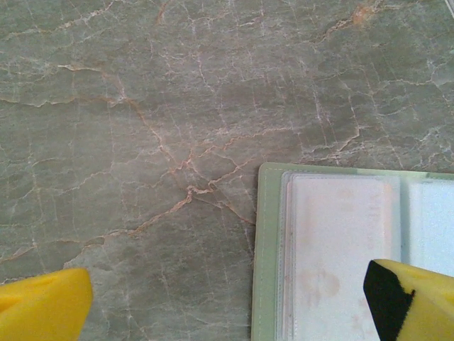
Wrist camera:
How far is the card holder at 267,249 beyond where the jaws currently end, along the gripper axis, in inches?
2.1 in
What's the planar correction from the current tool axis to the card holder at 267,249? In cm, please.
right by 2.3 cm and down by 3.6 cm
